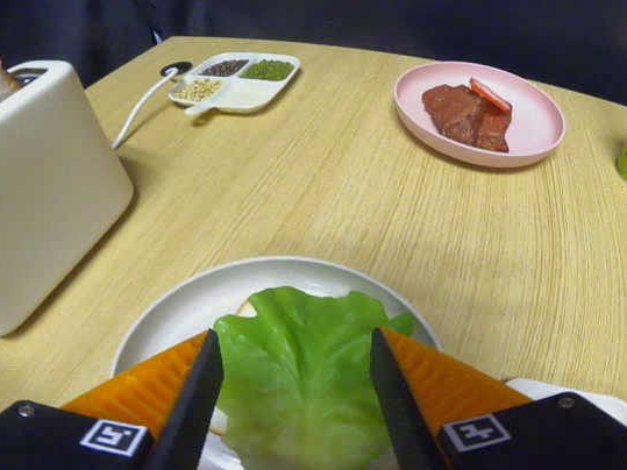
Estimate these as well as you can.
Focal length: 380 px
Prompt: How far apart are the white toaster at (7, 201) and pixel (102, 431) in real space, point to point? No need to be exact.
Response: 23 centimetres

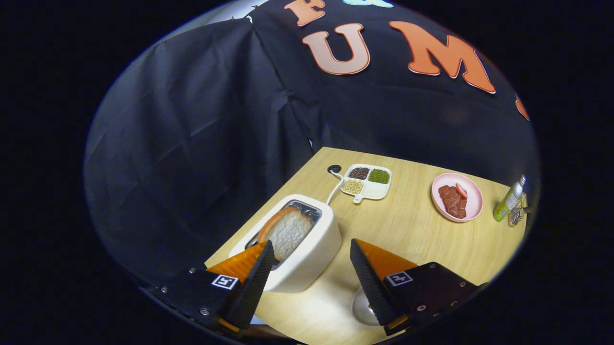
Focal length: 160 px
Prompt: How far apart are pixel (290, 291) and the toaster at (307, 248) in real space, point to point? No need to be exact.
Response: 13 centimetres

